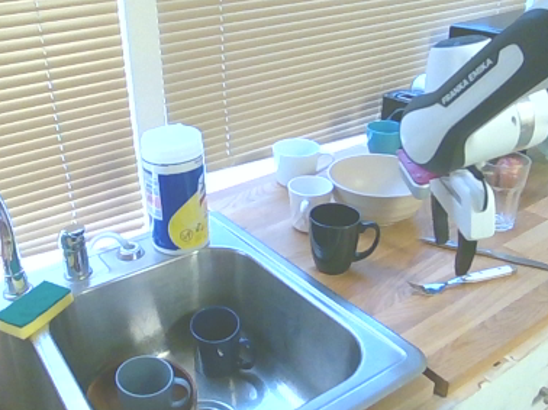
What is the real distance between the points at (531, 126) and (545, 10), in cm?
19.2
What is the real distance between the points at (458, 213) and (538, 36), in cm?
34.1
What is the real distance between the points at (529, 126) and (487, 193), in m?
0.110
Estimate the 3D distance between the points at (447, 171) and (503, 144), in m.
0.071
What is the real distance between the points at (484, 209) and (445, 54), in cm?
20.7
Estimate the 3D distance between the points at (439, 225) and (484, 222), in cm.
16.9
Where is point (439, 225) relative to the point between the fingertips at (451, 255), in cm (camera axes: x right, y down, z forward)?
-0.9, -4.6, 2.2
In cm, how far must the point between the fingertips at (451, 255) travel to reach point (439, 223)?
5.3
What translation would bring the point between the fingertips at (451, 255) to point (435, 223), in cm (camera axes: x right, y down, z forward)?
-1.7, -4.8, 2.0
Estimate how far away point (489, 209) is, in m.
0.741
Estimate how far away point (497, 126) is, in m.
0.641
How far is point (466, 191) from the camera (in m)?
0.745
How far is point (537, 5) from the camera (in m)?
0.509
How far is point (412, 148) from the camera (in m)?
0.667
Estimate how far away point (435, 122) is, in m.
0.630
